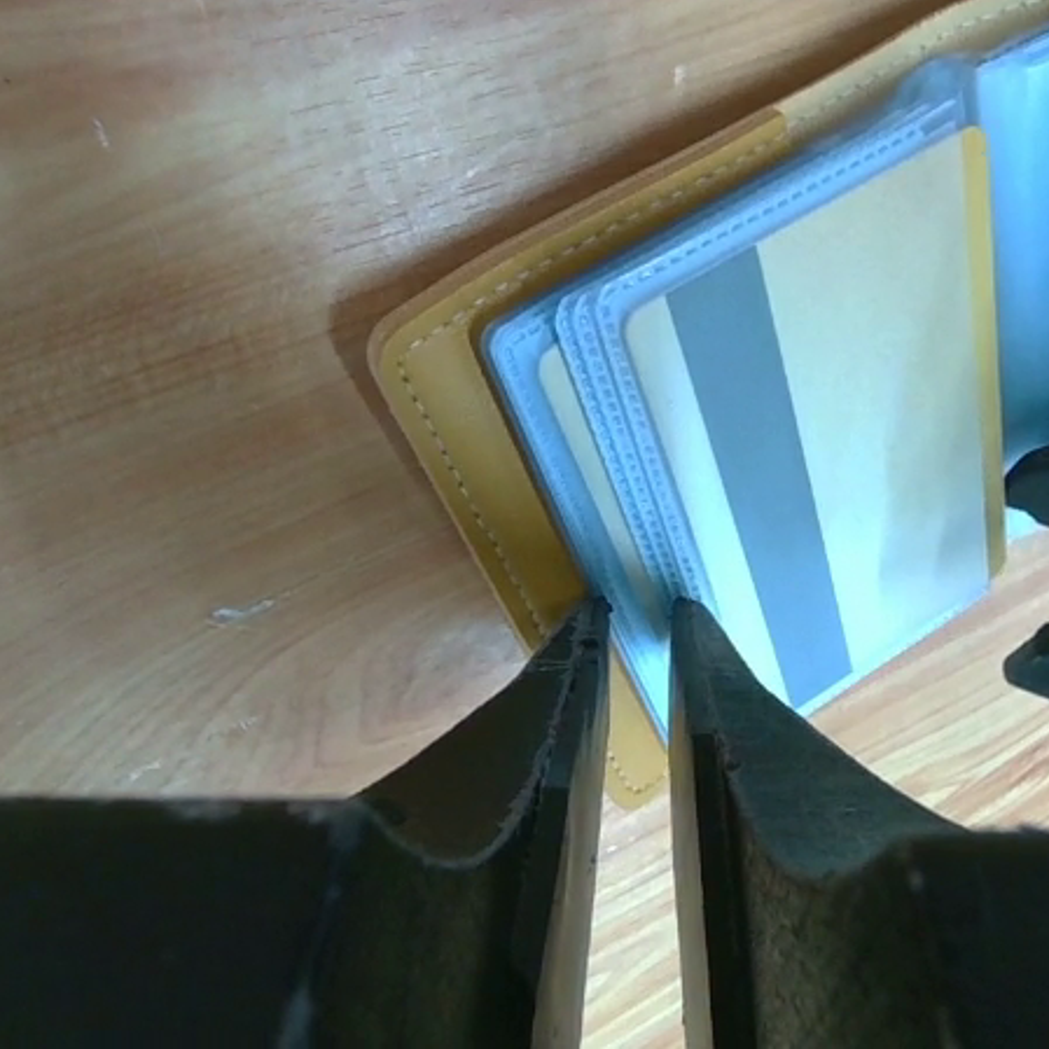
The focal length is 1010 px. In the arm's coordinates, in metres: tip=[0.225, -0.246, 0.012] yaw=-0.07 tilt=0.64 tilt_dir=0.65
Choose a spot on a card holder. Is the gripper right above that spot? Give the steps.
Card holder: pixel (1001, 22)
Going straight down, the gripper lands at: (610, 591)
Offset right in the image ≈ 0.053 m
Offset up in the image ≈ 0.079 m
Image right, in the arm's axes = (cos(yaw), sin(yaw)) = (cos(-0.07), sin(-0.07)) = (0.998, -0.070)
Image up, in the arm's axes = (-sin(yaw), cos(yaw)) = (0.070, 0.998)
Move = offset right × image right + offset up × image up = 0.053 × (0.998, -0.070) + 0.079 × (0.070, 0.998) = (0.058, 0.075) m
Target = tip + move = (0.225, -0.246) + (0.058, 0.075) = (0.283, -0.171) m
Distance to move = √(0.058² + 0.075²) = 0.095 m
Lined up (within 0.02 m)? 0.095 ≥ 0.02, so no
